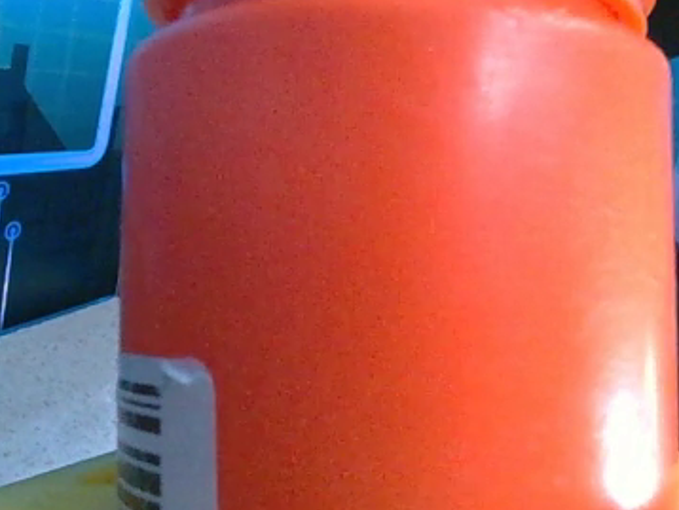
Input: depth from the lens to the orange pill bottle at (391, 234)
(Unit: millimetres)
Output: I'd estimate 50 millimetres.
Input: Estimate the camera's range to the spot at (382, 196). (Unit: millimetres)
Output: Estimated at 49 millimetres.
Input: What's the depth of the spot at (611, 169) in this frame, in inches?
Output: Estimated at 2.1 inches.
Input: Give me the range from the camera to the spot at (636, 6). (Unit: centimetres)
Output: That's 6.1 centimetres.
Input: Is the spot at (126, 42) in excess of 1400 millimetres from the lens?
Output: No.
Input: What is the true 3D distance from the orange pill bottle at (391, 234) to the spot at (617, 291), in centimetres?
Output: Somewhere around 1.9 centimetres.
